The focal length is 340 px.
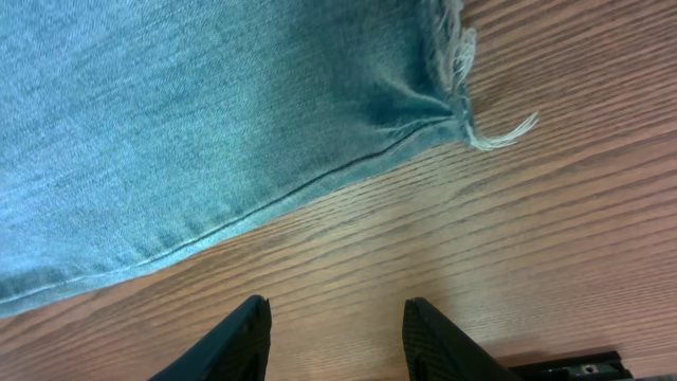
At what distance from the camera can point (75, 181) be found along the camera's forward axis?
16.1 cm

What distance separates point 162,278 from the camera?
8.29 inches

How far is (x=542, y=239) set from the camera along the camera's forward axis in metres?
0.184

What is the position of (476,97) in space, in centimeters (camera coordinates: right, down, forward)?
(5.6, -3.6, 13.5)

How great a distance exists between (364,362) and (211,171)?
8.04 inches

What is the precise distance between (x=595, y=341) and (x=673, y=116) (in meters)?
0.186

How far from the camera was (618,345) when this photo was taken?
25.1 cm

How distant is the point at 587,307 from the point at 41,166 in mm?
320

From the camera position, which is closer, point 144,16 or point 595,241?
point 144,16

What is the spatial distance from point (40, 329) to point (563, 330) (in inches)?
14.92

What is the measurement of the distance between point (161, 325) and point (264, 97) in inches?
7.82

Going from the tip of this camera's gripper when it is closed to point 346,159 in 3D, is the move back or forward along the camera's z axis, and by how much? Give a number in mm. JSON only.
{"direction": "forward", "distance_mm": 55}

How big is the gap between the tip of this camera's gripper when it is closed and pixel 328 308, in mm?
140

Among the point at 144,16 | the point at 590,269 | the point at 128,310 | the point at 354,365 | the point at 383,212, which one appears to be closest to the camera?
the point at 144,16

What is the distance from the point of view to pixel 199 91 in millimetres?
132

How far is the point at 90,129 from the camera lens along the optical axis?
14.5cm

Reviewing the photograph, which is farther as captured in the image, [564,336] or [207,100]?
[564,336]

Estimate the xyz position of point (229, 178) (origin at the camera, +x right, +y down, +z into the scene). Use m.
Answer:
(-0.049, -0.005, 0.157)

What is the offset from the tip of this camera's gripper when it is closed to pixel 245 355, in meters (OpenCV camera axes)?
(-0.019, 0.001, -0.020)

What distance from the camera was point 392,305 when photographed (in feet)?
0.734

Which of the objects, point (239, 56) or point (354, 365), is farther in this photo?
point (354, 365)

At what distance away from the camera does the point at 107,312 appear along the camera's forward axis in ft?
0.773

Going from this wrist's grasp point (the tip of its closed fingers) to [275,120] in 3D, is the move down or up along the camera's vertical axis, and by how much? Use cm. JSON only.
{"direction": "up", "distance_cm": 6.3}

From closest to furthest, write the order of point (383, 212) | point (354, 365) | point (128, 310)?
point (383, 212) → point (128, 310) → point (354, 365)

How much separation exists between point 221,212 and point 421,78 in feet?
0.364

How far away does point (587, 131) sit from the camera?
0.470ft

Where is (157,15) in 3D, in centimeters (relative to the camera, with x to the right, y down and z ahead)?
(-6.1, -6.0, 11.7)
